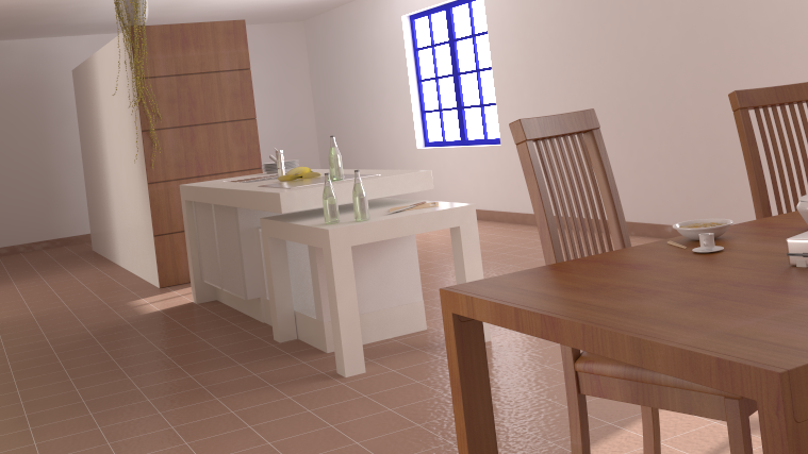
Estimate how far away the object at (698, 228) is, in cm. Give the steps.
Edges: (673, 227), (731, 224)
Real size ≈ 13.5 cm
Size in the image = √((731 - 673)² + (227 - 224)²) = 58 px
Focal length ≈ 940 px
Distance from the camera = focal length × real size / size in the image = 940 × 13.5 / 58 = 218.8 cm
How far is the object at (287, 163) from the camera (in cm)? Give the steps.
Edges: (262, 164), (299, 164)
Real size ≈ 25.7 cm
Size in the image = 299 - 262 = 37 px
Distance from the camera = focal length × real size / size in the image = 940 × 25.7 / 37 = 652.9 cm
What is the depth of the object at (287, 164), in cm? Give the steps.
Edges: (262, 167), (299, 164)
Real size ≈ 25.8 cm
Size in the image = √((299 - 262)² + (167 - 164)²) = 37 px
Distance from the camera = focal length × real size / size in the image = 940 × 25.8 / 37 = 655.5 cm
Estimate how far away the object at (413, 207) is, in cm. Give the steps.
Edges: (389, 210), (439, 202)
Real size ≈ 24.6 cm
Size in the image = √((439 - 389)² + (210 - 202)²) = 51 px
Distance from the camera = focal length × real size / size in the image = 940 × 24.6 / 51 = 453.4 cm
